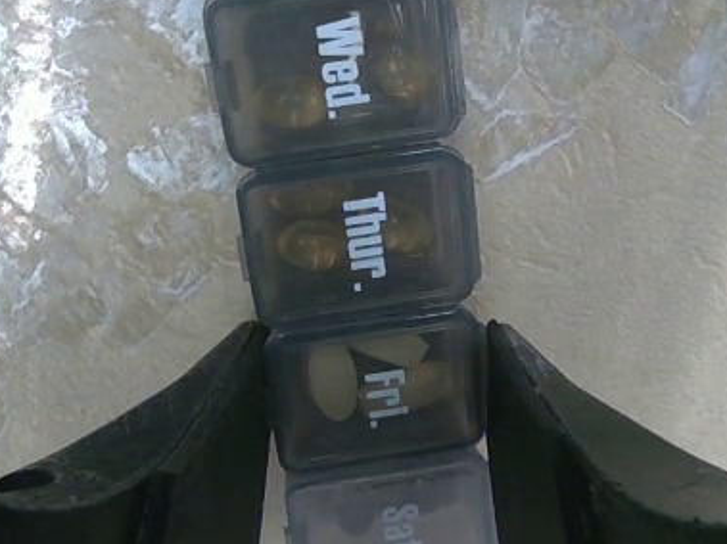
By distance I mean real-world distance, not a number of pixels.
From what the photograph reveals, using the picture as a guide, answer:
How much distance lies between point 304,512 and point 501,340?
0.048m

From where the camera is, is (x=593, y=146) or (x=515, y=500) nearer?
(x=515, y=500)

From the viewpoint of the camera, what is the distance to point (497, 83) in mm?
144

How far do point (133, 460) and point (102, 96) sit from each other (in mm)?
80

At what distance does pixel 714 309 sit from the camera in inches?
6.40

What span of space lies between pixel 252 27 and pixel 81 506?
0.263ft

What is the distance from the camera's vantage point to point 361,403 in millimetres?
134

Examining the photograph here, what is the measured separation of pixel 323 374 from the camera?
0.131 m

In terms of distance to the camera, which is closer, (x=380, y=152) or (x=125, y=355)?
(x=380, y=152)

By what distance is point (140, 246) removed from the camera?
0.146 metres

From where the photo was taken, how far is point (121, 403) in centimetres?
15.5

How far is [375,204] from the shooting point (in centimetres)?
12.4

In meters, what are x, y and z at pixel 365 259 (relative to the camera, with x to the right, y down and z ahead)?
(0.000, -0.002, 0.126)

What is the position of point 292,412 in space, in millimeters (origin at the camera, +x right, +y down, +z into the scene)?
(-12, 25, 133)

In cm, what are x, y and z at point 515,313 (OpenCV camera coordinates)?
(3.2, 0.9, 15.8)

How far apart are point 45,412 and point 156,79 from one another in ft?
0.232

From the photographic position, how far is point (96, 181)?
0.142m

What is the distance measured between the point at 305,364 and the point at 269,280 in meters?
0.016

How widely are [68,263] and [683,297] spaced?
0.416ft

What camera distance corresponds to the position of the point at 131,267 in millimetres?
147
